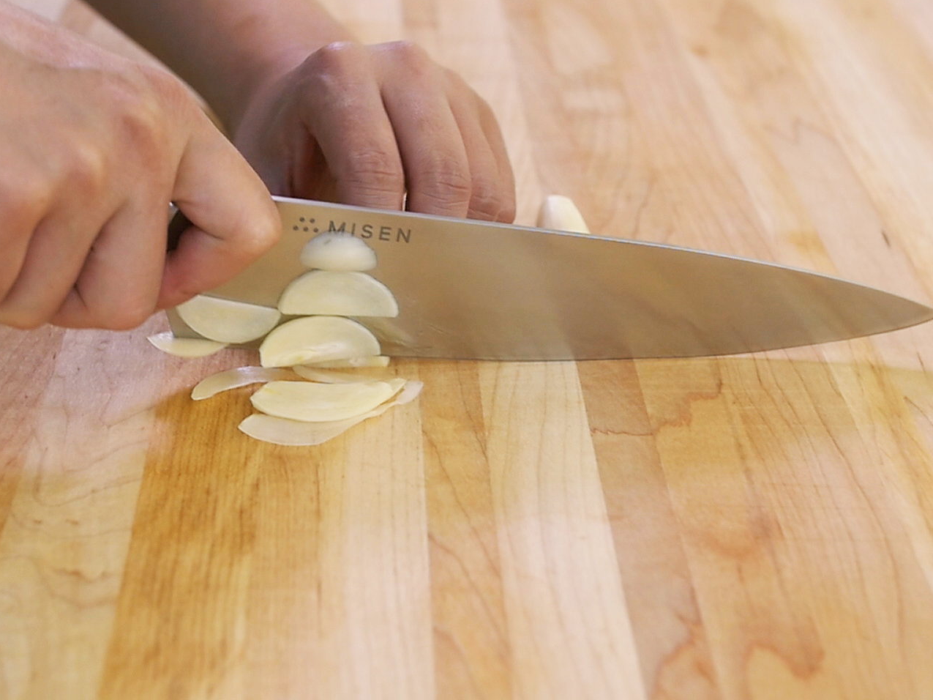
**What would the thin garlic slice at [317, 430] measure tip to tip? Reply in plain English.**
Estimated 4.5 cm.

